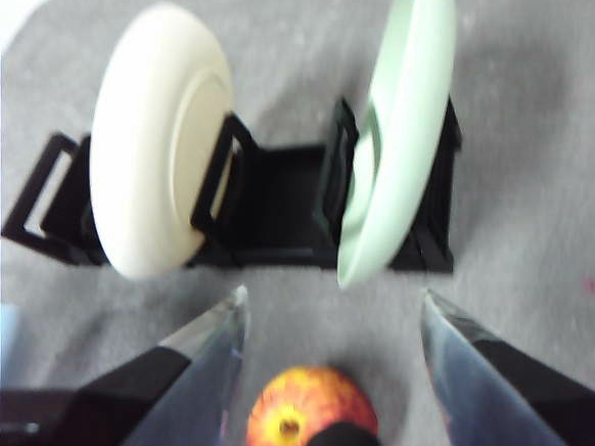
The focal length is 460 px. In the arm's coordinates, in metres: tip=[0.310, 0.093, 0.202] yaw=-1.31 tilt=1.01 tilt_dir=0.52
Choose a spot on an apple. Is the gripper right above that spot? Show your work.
Apple: at (307, 415)
Going straight down, the gripper lands at: (445, 419)
Offset right in the image: about -0.064 m
Offset up in the image: about -0.005 m
Image right, in the arm's axes = (cos(yaw), sin(yaw)) = (cos(-1.31), sin(-1.31)) = (0.258, -0.966)
Image up, in the arm's axes = (-sin(yaw), cos(yaw)) = (0.966, 0.258)
Move = offset right * image right + offset up * image up = -0.064 * (0.258, -0.966) + (-0.005) * (0.966, 0.258) = (-0.021, 0.061) m
Target = tip + move = (0.310, 0.093) + (-0.021, 0.061) = (0.289, 0.154) m
Distance to move = sqrt((-0.021)^2 + 0.061^2) = 0.065 m
Lined up (within 0.02 m)? 0.065 >= 0.02, so no
